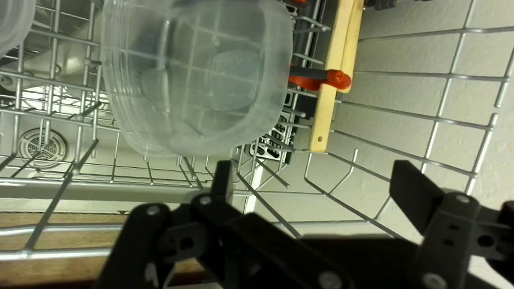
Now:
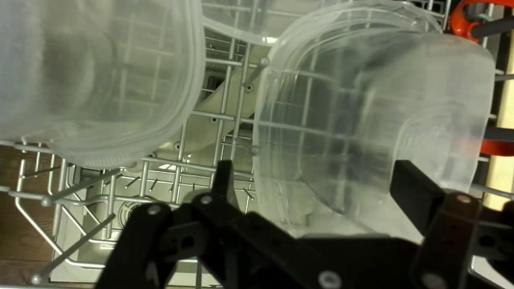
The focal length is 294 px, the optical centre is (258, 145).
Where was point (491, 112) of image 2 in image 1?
[322, 60]
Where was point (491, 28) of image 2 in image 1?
out of view
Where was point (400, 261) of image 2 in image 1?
on the gripper
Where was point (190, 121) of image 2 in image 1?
[63, 45]
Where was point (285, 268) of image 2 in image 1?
on the gripper
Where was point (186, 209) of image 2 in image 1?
on the gripper
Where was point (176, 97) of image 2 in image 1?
[17, 14]
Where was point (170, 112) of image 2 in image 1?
[13, 26]
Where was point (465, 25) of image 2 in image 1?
out of view
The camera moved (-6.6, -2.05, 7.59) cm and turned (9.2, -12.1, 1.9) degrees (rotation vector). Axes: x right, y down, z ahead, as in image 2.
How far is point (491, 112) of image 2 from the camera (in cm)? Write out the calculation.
In image 1: (322, 60)
Lens distortion: small
Corrected for the turn = (322, 60) rotated by (-9.2, 12.1, -1.9) degrees = (386, 102)
Parallax in x = 386 - 491 = -105 px
Pixels from centre = 386 - 258 = 128 px
Depth = (focal length × move right - pixels from centre × move ahead) / parallax = (294 × (-6.6) - 128 × 7.59) / (-105) = (-1940.4 - 971.52) / (-105) = -2911.92 / (-105) = 27.7 cm
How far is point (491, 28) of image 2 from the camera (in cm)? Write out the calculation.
In image 1: out of view, so can't triangulate
Depth ≈ 22.2 cm
